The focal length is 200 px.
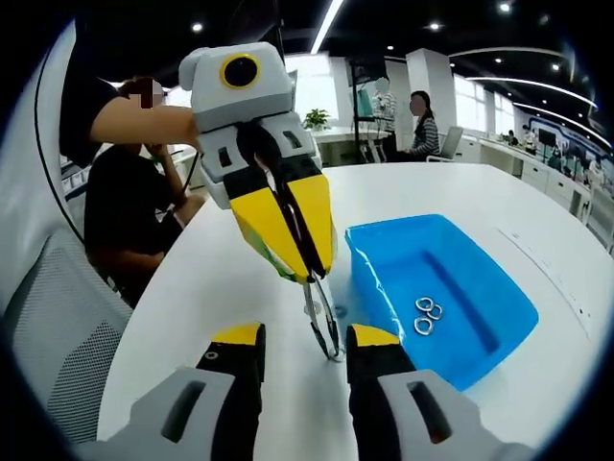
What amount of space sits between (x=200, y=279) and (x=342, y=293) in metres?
0.174

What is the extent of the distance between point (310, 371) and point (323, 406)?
32mm

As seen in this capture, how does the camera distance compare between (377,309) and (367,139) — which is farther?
(367,139)

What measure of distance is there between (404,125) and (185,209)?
452.6cm

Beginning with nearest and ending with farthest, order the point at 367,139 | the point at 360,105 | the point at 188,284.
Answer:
1. the point at 188,284
2. the point at 360,105
3. the point at 367,139

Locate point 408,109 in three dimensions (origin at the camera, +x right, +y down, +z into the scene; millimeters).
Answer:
(2197, -2741, 3447)

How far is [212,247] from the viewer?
292mm

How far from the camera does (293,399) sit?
108 millimetres

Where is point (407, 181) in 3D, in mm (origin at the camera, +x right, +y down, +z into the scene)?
(247, -131, 451)

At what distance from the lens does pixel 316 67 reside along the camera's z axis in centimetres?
310.0

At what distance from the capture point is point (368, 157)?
2.100 m

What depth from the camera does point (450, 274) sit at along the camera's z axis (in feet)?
0.582

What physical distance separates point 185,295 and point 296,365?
161 mm

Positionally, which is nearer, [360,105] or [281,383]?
[281,383]

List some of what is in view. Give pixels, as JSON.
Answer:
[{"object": "tweezers", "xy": [325, 322]}]

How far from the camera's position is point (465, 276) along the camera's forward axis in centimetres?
15.5

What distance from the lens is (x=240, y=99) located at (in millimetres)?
115

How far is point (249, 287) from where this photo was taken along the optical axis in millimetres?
212
